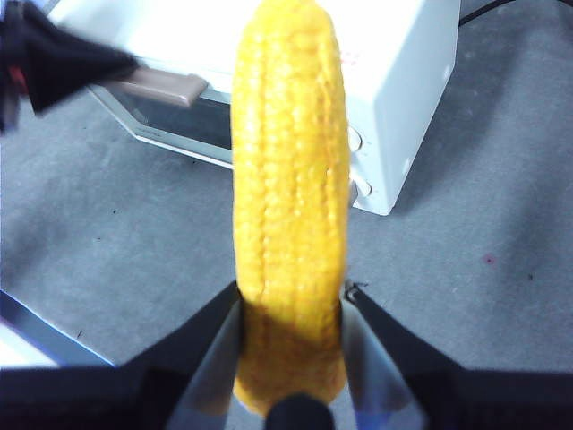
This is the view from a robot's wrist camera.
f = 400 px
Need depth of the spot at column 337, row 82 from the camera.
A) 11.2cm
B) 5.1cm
A) 11.2cm
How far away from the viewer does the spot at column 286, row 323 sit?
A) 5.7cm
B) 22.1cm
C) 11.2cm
C) 11.2cm
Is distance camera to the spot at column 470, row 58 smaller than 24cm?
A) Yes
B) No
B) No
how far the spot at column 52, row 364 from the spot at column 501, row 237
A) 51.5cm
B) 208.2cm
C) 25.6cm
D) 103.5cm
A) 51.5cm
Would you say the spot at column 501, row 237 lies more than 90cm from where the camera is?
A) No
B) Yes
A) No
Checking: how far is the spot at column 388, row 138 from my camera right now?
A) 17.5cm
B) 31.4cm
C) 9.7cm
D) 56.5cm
B) 31.4cm
